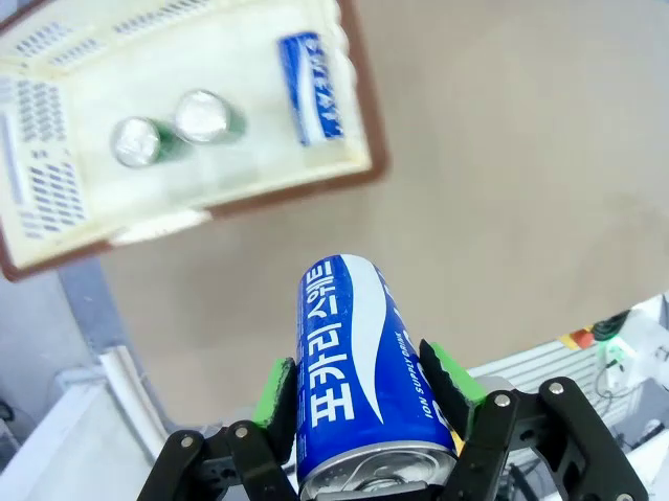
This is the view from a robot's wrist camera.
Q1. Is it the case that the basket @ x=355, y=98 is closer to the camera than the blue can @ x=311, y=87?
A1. Yes

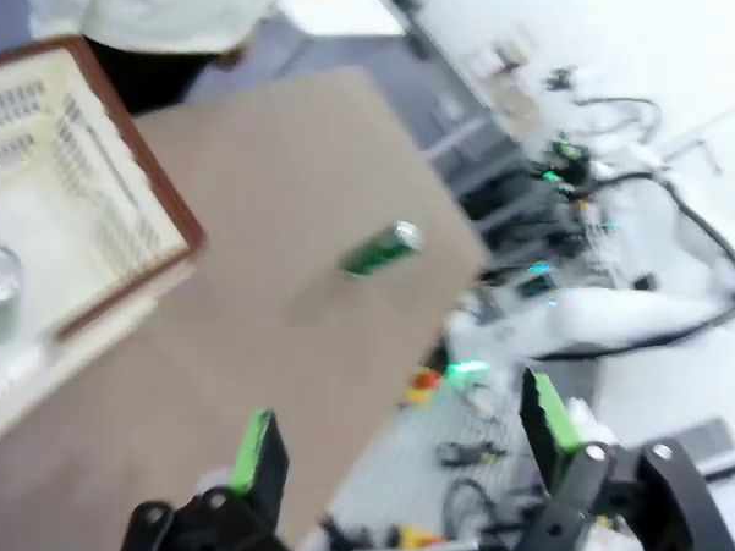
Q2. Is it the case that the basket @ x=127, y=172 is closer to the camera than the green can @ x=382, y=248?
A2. Yes

